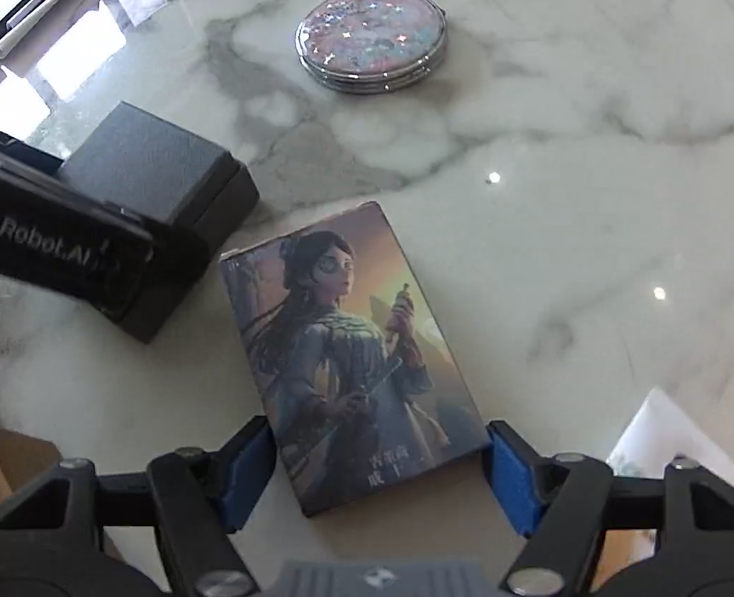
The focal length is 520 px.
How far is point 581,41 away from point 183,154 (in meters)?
0.201

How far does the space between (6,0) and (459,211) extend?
0.413 m

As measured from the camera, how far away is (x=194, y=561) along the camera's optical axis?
0.061 m

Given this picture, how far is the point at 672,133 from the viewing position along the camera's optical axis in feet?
0.676

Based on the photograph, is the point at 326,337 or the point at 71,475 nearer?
the point at 71,475

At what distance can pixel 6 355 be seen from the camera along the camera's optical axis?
0.658ft

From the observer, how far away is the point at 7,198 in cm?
11.6

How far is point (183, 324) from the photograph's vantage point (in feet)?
0.633

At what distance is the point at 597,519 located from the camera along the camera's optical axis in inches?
2.80

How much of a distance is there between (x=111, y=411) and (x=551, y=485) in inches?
6.37

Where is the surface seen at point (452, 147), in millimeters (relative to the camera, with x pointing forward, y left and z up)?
(212, -35, 63)

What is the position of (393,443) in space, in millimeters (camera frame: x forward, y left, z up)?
(124, -6, -35)

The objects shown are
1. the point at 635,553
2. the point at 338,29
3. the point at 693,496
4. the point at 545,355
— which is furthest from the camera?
the point at 338,29

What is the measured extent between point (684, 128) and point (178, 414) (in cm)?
25.0

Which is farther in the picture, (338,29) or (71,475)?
(338,29)

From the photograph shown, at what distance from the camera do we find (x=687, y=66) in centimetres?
22.2

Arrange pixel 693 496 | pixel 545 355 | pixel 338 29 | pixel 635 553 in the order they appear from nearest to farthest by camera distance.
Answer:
pixel 693 496 → pixel 635 553 → pixel 545 355 → pixel 338 29

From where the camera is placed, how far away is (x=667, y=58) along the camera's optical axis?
22.5 cm

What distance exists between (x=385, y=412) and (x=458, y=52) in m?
0.187

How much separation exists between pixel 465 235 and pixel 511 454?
103mm

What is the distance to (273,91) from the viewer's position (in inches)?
9.27

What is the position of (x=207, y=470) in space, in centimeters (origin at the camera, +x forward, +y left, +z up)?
(10.0, 3.2, -3.5)

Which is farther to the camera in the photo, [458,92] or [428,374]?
[458,92]
